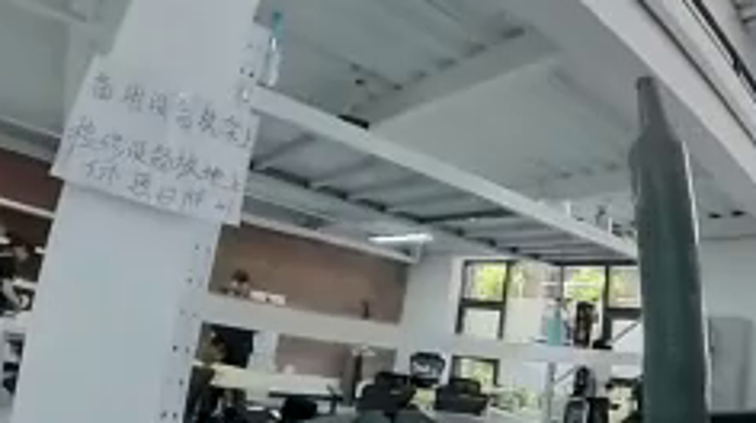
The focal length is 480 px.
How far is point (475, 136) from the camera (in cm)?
353.5
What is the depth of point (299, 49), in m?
2.772
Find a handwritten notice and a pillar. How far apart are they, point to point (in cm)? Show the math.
Handwritten notice: at (142, 142), depth ≈ 70.0 cm
Pillar: at (107, 341), depth ≈ 64.0 cm
Gap in the image plane ≈ 30.1 cm
Depth gap = 70.0 − 64.0 = 6.0 cm
Straight-line distance = √(gap in the image plane² + depth gap²) = √(30.1² + 6.0²) = 30.7 cm
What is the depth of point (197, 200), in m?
0.733
